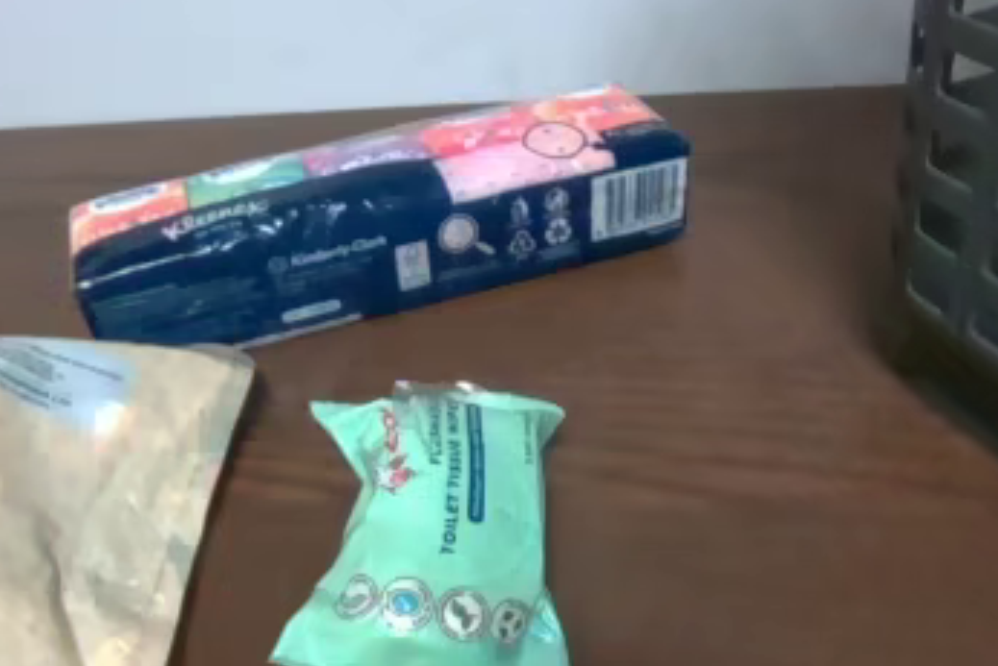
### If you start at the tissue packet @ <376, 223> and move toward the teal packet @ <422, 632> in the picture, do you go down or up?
Down.

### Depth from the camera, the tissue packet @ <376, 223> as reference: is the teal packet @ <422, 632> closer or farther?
Closer.

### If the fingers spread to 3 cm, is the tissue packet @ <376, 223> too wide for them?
Yes.

